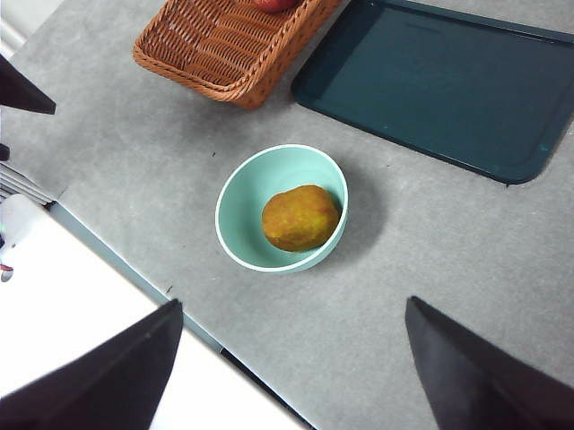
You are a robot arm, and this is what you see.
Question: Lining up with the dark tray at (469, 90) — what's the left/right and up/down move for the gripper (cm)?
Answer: 16.8 to the right, then 4.2 up

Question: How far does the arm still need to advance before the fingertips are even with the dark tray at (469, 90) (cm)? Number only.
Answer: 30.2

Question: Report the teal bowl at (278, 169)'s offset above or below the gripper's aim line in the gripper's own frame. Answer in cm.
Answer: 3.0 down

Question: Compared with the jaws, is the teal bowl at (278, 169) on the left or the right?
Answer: left

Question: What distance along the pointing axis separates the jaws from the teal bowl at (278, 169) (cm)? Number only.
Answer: 27.7

